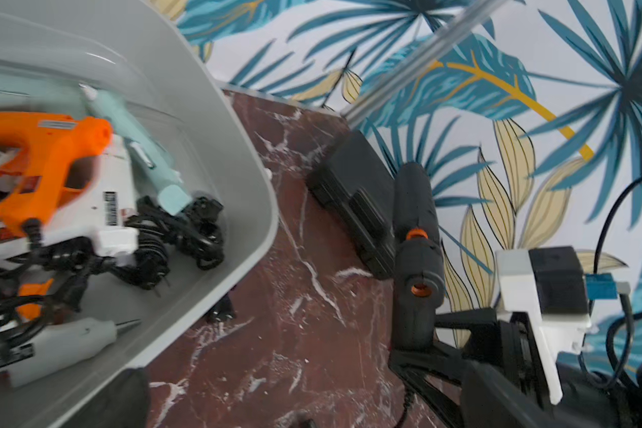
Does the orange gun at pixel (51,159) lie on the left-hand or right-hand side of the gripper?
That's left.
How far ahead along the tool axis is the orange gun at pixel (51,159) from the TCP?
Around 17.3 cm to go.
